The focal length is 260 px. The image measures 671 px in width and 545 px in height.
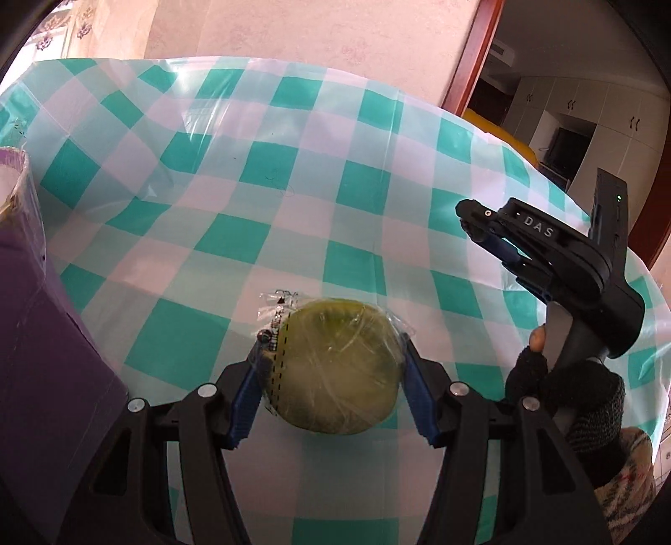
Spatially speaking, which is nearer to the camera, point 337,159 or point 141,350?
point 141,350

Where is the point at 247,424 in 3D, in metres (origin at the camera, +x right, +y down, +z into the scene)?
(-0.031, 0.053, 0.077)

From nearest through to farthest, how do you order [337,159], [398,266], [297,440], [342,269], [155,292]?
1. [297,440]
2. [155,292]
3. [342,269]
4. [398,266]
5. [337,159]

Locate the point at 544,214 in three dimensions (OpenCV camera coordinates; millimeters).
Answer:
(127, -37, 116)

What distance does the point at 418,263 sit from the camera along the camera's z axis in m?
0.268

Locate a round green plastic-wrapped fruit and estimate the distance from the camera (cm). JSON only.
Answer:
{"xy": [338, 366], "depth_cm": 9.6}

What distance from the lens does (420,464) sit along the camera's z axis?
11.5 cm

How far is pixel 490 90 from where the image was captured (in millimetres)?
2829

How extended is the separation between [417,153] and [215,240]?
0.835 ft

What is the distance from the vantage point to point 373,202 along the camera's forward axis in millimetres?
282

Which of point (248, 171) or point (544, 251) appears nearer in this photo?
point (544, 251)

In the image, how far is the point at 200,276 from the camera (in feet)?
0.575

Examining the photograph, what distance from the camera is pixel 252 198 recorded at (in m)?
0.259

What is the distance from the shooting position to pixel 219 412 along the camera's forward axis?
0.227 feet

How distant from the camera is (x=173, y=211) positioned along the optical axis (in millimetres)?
221

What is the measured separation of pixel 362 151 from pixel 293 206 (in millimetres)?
106

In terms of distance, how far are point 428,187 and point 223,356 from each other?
28.5 cm

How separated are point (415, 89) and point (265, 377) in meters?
0.738

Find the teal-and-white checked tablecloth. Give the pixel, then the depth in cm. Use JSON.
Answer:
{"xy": [292, 200], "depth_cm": 26.8}
